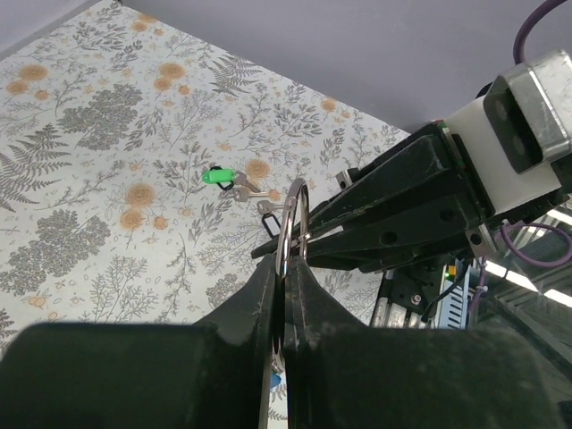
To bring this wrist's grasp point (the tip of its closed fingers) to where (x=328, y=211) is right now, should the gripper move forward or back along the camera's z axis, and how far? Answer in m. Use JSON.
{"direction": "forward", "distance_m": 0.055}

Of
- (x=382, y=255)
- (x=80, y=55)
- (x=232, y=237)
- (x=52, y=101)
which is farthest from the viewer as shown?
(x=80, y=55)

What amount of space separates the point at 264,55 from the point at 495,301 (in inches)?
25.03

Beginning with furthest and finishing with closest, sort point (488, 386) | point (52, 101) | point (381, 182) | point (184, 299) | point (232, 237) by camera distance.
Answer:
point (52, 101) → point (232, 237) → point (184, 299) → point (381, 182) → point (488, 386)

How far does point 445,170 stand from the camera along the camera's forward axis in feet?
0.584

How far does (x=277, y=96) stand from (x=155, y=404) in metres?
0.683

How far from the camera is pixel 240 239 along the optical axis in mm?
493

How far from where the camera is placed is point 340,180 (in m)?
0.264

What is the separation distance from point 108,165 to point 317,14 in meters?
0.455

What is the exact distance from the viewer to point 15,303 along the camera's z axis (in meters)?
0.391

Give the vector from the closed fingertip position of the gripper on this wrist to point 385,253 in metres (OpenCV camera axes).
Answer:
(0.066, 0.003, 0.074)

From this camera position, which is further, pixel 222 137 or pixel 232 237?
pixel 222 137

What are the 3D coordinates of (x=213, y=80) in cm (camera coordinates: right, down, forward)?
(-14.1, -25.9, 64.8)

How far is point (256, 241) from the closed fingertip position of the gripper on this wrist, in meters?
0.350

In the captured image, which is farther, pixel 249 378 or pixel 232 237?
pixel 232 237

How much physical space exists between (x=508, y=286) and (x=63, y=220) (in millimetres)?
667

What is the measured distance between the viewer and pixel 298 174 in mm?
577

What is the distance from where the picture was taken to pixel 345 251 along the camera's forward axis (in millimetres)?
204

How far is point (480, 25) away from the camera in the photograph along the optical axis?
21.93 inches

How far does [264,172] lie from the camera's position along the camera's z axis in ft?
1.846

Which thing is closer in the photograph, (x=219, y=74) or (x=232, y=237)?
(x=232, y=237)

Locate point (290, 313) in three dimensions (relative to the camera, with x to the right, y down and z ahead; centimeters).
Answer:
(0.1, 2.3, 8.6)

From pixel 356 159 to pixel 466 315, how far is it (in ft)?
1.013

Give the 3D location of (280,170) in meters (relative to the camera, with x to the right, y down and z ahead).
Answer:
(-0.013, -0.080, 0.572)

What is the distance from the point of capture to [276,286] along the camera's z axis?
0.356 ft

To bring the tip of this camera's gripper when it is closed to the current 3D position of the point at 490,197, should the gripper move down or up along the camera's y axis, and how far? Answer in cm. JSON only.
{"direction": "up", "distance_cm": 3.0}

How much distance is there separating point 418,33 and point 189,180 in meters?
0.466
